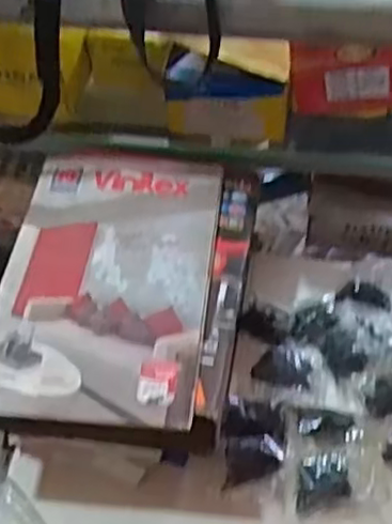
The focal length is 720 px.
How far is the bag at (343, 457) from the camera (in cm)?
71.7
